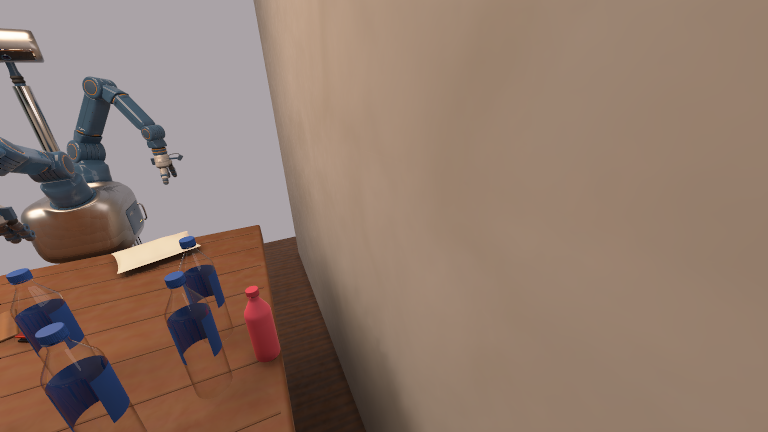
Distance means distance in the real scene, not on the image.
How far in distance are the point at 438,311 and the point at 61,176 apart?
1.592 m

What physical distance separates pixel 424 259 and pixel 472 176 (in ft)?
0.680

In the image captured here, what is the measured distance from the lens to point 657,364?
222 millimetres

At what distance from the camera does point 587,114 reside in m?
0.232

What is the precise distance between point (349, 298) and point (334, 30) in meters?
0.898

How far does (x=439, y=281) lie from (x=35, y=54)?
1.777 m

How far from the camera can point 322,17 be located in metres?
0.791

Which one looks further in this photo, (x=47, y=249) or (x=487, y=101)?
(x=47, y=249)

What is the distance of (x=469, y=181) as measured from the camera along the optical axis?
377 millimetres

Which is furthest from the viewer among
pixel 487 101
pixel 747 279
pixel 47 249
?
pixel 47 249

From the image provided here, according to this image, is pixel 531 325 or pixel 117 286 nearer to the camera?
pixel 531 325

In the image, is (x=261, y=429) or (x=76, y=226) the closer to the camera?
(x=261, y=429)

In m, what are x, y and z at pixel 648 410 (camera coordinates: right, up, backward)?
(0.203, -0.149, -0.234)

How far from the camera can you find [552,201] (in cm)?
27.5

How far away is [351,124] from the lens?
749 millimetres

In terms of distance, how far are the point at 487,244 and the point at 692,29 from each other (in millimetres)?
247

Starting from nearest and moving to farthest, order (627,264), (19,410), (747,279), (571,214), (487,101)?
1. (747,279)
2. (627,264)
3. (571,214)
4. (487,101)
5. (19,410)

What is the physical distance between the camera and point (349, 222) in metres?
0.959

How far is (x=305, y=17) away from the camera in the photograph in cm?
95.1

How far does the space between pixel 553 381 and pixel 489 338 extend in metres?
0.095

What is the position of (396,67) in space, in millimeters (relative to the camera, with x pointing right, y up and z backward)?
(20, 237, -487)

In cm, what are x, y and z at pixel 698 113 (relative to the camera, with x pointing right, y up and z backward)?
(18.1, 5.9, -17.5)

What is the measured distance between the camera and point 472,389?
470 millimetres
